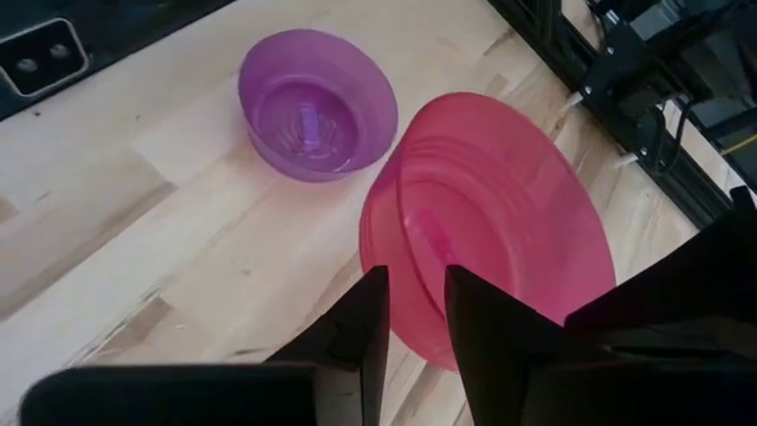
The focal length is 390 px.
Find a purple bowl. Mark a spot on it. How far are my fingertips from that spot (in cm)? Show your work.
Where the fingertips would meet: at (422, 280), depth ≈ 10.9 cm
Purple bowl: at (316, 96), depth ≈ 33.1 cm
Forward = object depth - fingertip depth = 33.1 - 10.9 = 22.2 cm
Right of the fingertips ≈ -7.0 cm
Down from the fingertips ≈ -12.0 cm
Total distance = √(forward² + right² + down²) = √(22.2² + (-7.0)² + (-12.0)²) = 26.2 cm
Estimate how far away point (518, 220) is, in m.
0.212
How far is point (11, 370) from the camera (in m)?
0.203
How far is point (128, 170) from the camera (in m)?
0.255
